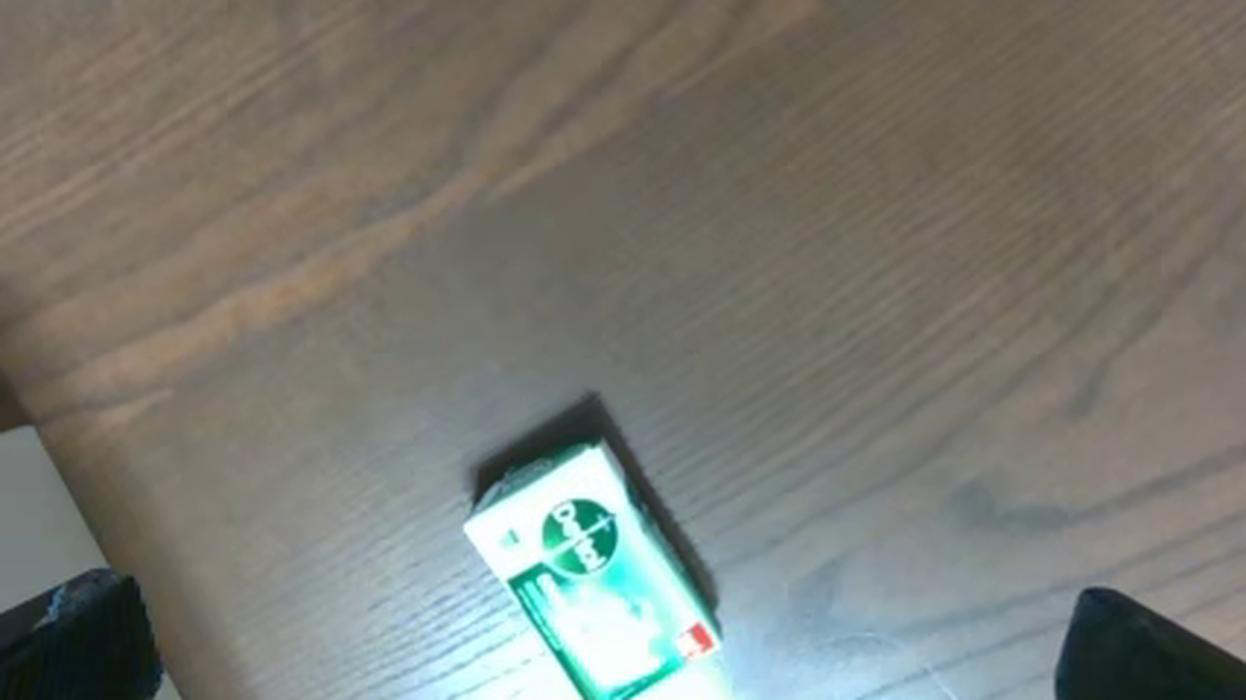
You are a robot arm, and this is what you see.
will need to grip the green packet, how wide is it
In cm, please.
5.3 centimeters.
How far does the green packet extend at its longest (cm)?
8.8 centimeters.
